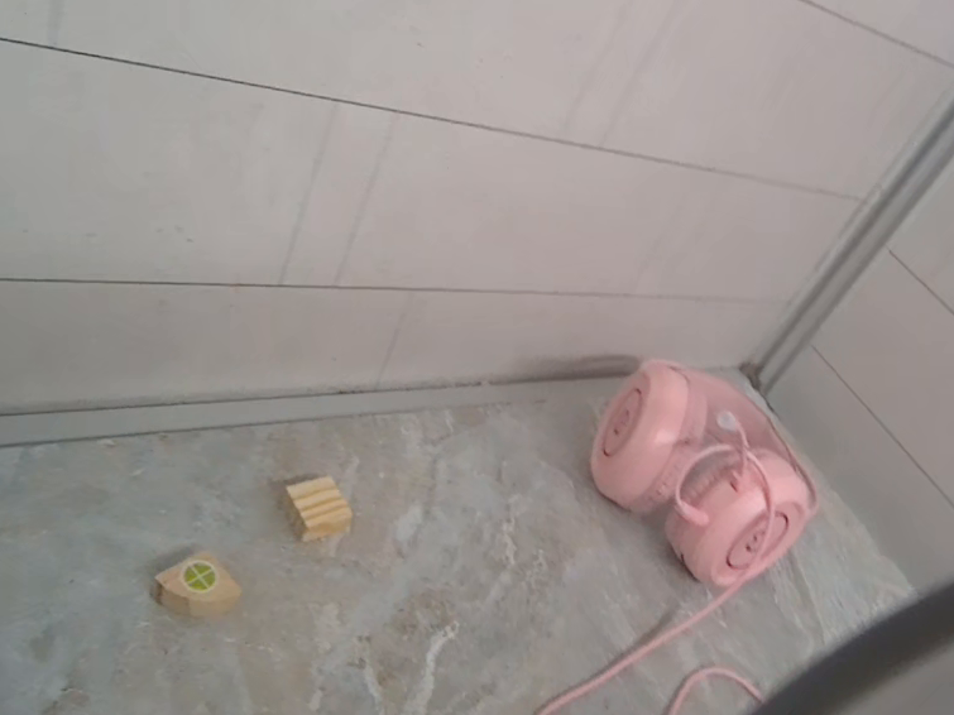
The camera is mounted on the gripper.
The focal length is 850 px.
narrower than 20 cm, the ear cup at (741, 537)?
yes

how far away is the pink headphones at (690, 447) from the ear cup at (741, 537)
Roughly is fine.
7 cm

